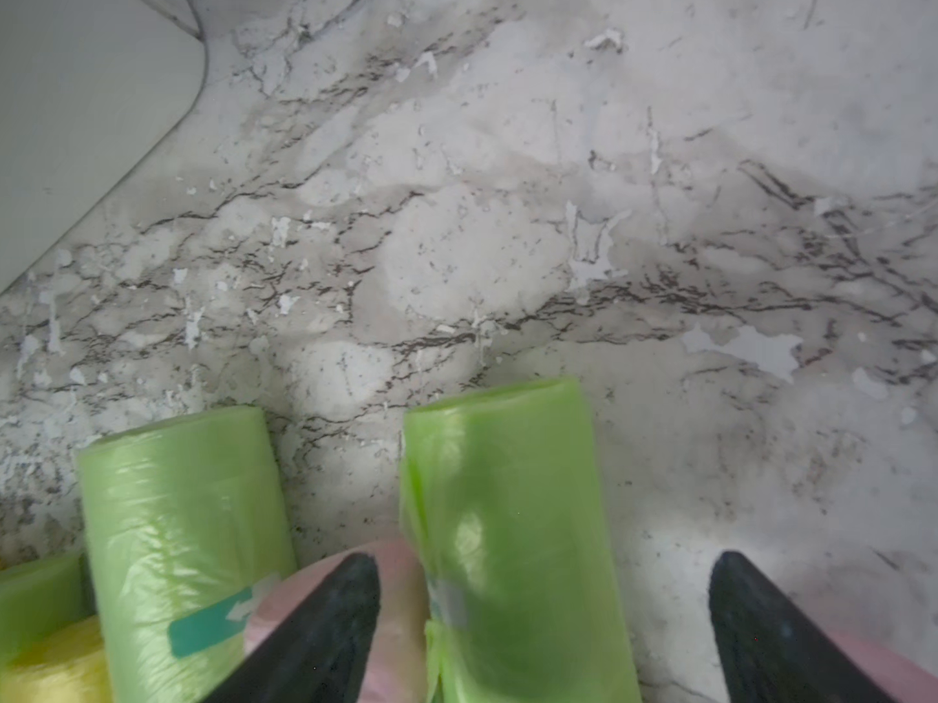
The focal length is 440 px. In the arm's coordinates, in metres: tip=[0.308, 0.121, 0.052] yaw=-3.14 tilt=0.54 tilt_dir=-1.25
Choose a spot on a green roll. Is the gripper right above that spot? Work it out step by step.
Green roll: at (511, 554)
Going straight down, the gripper lands at: (538, 569)
Error right in the picture ≈ -0.006 m
Error up in the picture ≈ 0.003 m
Picture right, in the arm's axes = (cos(yaw), sin(yaw)) = (cos(-3.14), sin(-3.14)) = (-1.000, -0.002)
Picture up, in the arm's axes = (-sin(yaw), cos(yaw)) = (0.002, -1.000)
Move = error right × picture right + error up × picture up = -0.006 × (-1.000, -0.002) + 0.003 × (0.002, -1.000) = (0.006, -0.003) m
New position = tip + move = (0.308, 0.121) + (0.006, -0.003) = (0.314, 0.118) m
Length of the move = √(0.006² + (-0.003)²) = 0.007 m
Lined up (within 0.02 m)? 0.007 < 0.02, so yes
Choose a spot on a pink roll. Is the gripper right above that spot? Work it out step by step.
Pink roll: at (392, 621)
Going straight down, the gripper lands at: (538, 569)
Error right in the picture ≈ -0.043 m
Error up in the picture ≈ -0.022 m
Picture right, in the arm's axes = (cos(yaw), sin(yaw)) = (cos(-3.14), sin(-3.14)) = (-1.000, -0.002)
Picture up, in the arm's axes = (-sin(yaw), cos(yaw)) = (0.002, -1.000)
Move = error right × picture right + error up × picture up = -0.043 × (-1.000, -0.002) + (-0.022) × (0.002, -1.000) = (0.043, 0.022) m
New position = tip + move = (0.308, 0.121) + (0.043, 0.022) = (0.351, 0.143) m
Length of the move = √(0.043² + 0.022²) = 0.048 m
Lined up (within 0.02 m)? 0.048 ≥ 0.02, so no
